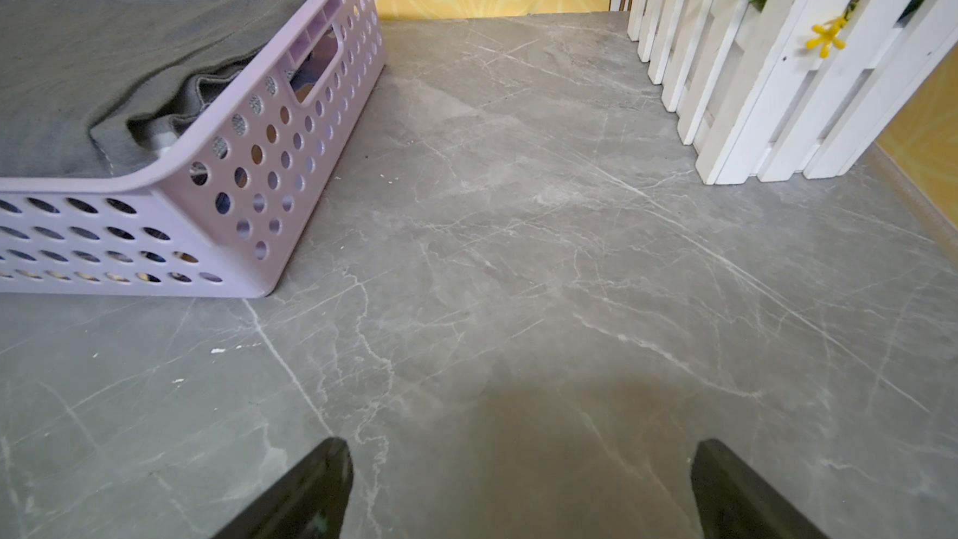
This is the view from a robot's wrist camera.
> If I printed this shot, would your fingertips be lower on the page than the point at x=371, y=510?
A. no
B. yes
A. no
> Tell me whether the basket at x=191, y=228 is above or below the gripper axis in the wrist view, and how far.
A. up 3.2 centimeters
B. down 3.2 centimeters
A. up 3.2 centimeters
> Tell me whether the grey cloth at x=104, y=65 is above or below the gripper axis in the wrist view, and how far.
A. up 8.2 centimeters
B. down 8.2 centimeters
A. up 8.2 centimeters
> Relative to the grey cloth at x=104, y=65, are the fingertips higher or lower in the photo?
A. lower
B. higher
A. lower
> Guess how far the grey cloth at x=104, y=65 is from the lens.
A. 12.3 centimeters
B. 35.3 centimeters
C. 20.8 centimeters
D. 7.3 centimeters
C. 20.8 centimeters
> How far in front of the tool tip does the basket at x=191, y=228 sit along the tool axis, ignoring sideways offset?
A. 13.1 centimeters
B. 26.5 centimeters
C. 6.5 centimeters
C. 6.5 centimeters
